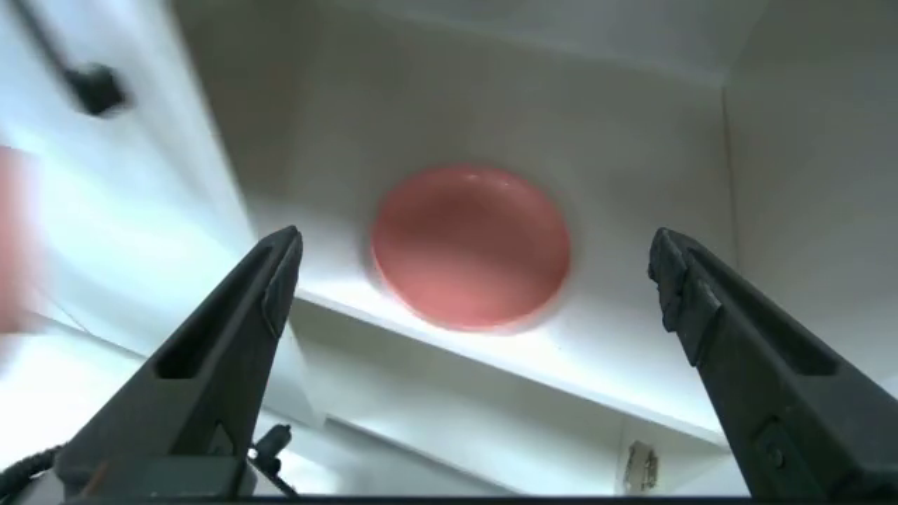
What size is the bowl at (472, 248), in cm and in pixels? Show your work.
Actual size ≈ 15.9 cm
Edges: (371, 248), (570, 248)
Size in the image = 570 - 371 = 199 px
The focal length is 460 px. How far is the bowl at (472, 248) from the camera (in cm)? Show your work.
Depth = focal length × actual size / size in the image = 460 × 15.9 / 199 = 36.8 cm
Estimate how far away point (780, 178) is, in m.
0.35
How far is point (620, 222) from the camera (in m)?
0.41
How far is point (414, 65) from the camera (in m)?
0.54
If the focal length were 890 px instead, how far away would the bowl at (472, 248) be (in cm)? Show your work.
Depth = focal length × actual size / size in the image = 890 × 15.9 / 199 = 71.1 cm
